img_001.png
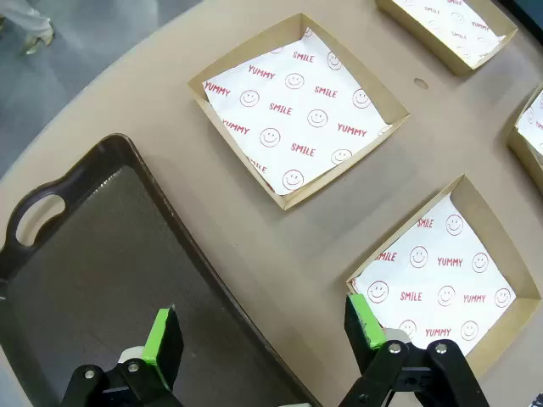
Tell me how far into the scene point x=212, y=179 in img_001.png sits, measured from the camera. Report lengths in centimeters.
approximately 26.6 cm
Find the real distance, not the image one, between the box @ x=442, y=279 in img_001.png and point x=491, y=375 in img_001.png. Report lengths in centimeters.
approximately 12.3 cm
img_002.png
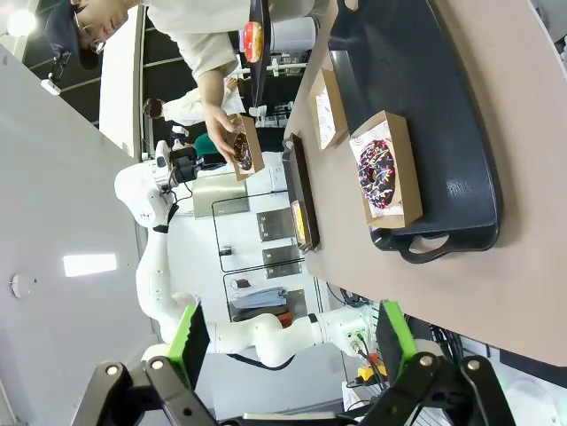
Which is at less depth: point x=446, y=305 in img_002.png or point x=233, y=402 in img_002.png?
point x=446, y=305 in img_002.png
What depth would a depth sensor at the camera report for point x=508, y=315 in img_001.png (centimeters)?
approximately 21.6 cm
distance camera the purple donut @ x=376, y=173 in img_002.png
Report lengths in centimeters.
approximately 40.3 cm
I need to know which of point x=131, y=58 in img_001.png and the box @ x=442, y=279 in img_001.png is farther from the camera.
point x=131, y=58 in img_001.png
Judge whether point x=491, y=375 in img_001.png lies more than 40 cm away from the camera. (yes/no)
no
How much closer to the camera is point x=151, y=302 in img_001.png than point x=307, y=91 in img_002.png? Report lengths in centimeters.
56.7 cm
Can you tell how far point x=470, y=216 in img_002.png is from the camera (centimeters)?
approximately 28.8 cm
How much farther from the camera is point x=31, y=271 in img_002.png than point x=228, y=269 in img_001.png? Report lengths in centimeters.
145.9 cm
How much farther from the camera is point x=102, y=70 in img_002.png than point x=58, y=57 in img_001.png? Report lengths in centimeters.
272.2 cm
